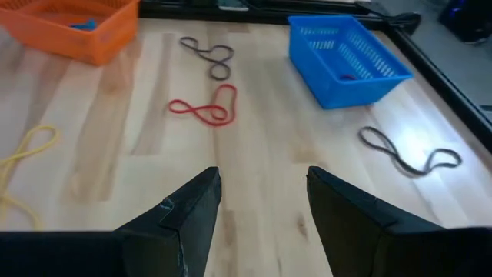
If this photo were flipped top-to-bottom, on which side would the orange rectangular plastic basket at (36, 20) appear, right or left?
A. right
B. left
B
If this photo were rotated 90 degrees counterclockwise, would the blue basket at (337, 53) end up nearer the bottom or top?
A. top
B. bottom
A
